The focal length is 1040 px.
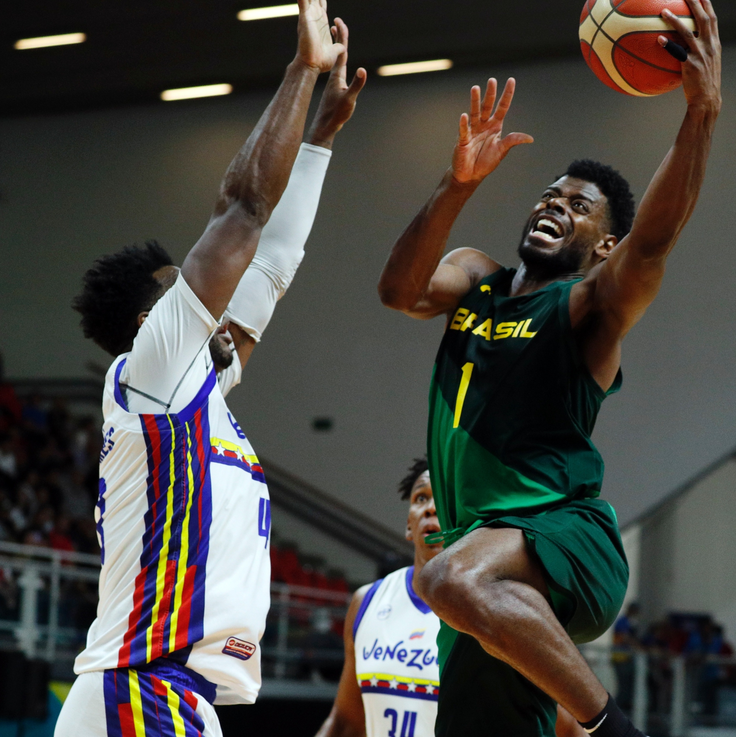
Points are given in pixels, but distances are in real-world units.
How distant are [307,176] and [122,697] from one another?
1.93 metres

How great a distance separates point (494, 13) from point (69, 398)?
28.8ft

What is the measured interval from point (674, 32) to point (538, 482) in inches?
55.4

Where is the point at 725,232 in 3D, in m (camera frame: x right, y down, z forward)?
(4.63, -1.76, 13.51)

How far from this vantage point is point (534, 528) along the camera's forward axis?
9.72ft

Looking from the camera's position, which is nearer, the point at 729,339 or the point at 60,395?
the point at 729,339

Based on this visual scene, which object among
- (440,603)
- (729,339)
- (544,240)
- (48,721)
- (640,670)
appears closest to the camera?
(440,603)

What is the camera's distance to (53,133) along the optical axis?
56.1ft

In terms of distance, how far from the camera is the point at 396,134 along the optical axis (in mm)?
15180

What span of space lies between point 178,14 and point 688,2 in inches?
474

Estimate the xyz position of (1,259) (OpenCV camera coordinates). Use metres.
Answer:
(-6.06, -1.80, 17.22)

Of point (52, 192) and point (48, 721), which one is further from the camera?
point (52, 192)

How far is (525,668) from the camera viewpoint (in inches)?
107

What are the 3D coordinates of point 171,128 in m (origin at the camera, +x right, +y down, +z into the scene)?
(-3.09, -3.78, 16.39)

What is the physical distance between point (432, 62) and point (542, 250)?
12.0 meters

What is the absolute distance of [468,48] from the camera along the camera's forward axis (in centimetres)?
1442

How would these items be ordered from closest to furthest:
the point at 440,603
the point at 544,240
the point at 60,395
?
the point at 440,603 < the point at 544,240 < the point at 60,395

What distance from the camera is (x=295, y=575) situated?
1395 cm

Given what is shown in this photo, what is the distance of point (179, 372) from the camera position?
288 centimetres

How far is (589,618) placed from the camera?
3039mm

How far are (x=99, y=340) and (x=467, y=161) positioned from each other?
51.8 inches

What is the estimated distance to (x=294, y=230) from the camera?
376cm

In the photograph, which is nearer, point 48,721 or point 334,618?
point 48,721
